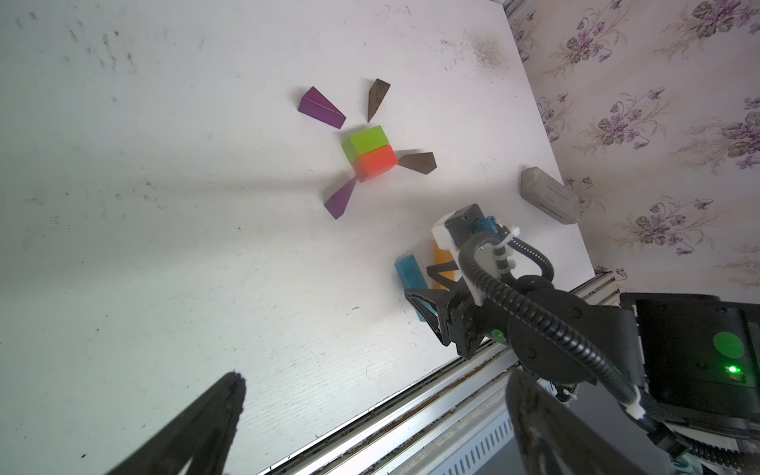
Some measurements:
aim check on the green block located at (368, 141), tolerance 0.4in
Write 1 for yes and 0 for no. 0
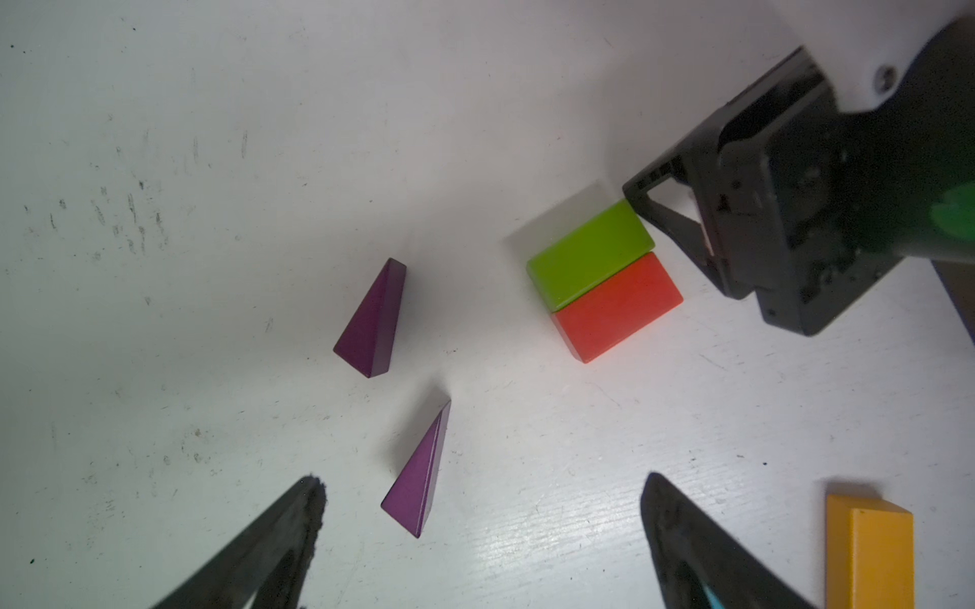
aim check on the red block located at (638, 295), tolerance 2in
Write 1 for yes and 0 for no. 0
